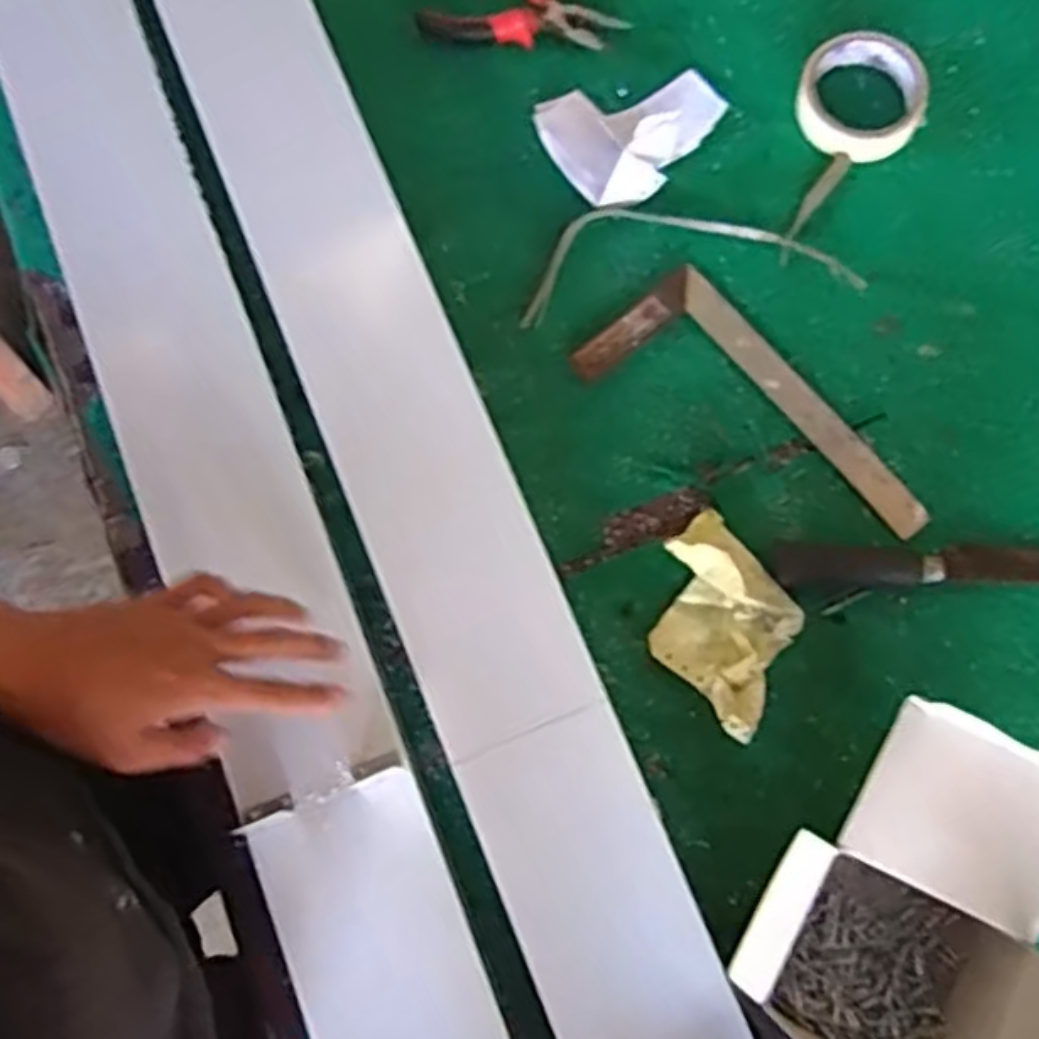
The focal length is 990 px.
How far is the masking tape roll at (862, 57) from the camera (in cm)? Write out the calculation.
Edges: (794, 97), (929, 97)
Physical span ≈ 9.9 cm
Span in the image = 929 − 794 = 135 px
Depth = focal length × physical span / span in the image = 990 × 9.9 / 135 = 72.6 cm
